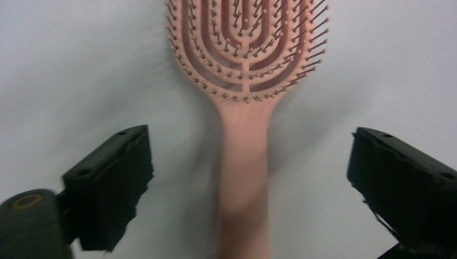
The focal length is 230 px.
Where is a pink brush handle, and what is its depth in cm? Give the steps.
Location: (243, 229)
Edges: (220, 181), (267, 181)
Span in pixels = 267 - 220 = 47 px
Actual span ~ 2.1 cm
Distance = focal length * actual span / span in pixels = 230 * 2.1 / 47 = 10.3 cm
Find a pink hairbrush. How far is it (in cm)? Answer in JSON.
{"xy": [248, 42], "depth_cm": 10.9}
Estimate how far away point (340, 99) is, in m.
0.132
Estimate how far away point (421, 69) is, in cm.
13.2
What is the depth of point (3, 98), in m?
0.124
